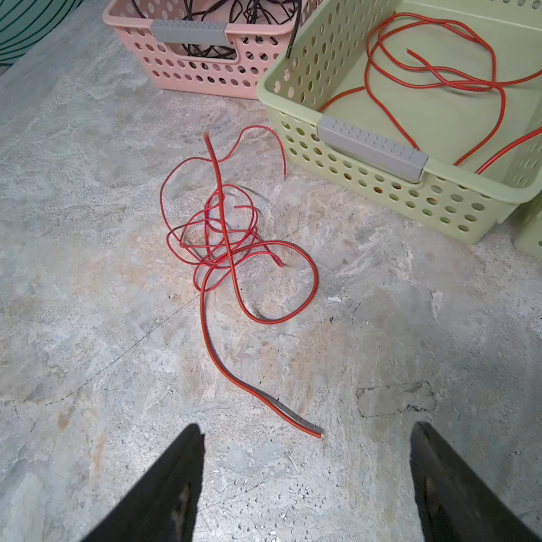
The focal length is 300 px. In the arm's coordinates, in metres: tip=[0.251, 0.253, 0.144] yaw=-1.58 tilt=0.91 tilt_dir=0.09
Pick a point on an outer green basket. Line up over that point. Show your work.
Outer green basket: pixel (448, 198)
Where the gripper would land: (327, 428)
Error right in the image ≈ 0.095 m
Error up in the image ≈ 0.139 m
Image right, in the arm's axes = (cos(yaw), sin(yaw)) = (cos(-1.58), sin(-1.58)) = (-0.009, -1.000)
Image up, in the arm's axes = (-sin(yaw), cos(yaw)) = (1.000, -0.009)
Move = error right × image right + error up × image up = 0.095 × (-0.009, -1.000) + 0.139 × (1.000, -0.009) = (0.138, -0.096) m
Target = tip + move = (0.251, 0.253) + (0.138, -0.096) = (0.389, 0.157) m
Length of the move = √(0.138² + (-0.096)²) = 0.168 m
Lined up already (within 0.02 m)? 0.168 ≥ 0.02, so no
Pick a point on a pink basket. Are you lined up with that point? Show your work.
Pink basket: pixel (177, 72)
Where the gripper would land: (327, 428)
Error right in the image ≈ -0.156 m
Error up in the image ≈ 0.340 m
Image right, in the arm's axes = (cos(yaw), sin(yaw)) = (cos(-1.58), sin(-1.58)) = (-0.009, -1.000)
Image up, in the arm's axes = (-sin(yaw), cos(yaw)) = (1.000, -0.009)
Move = error right × image right + error up × image up = -0.156 × (-0.009, -1.000) + 0.340 × (1.000, -0.009) = (0.341, 0.153) m
Target = tip + move = (0.251, 0.253) + (0.341, 0.153) = (0.592, 0.406) m
Length of the move = √(0.341² + 0.153²) = 0.374 m
Lined up (within 0.02 m)? 0.374 ≥ 0.02, so no
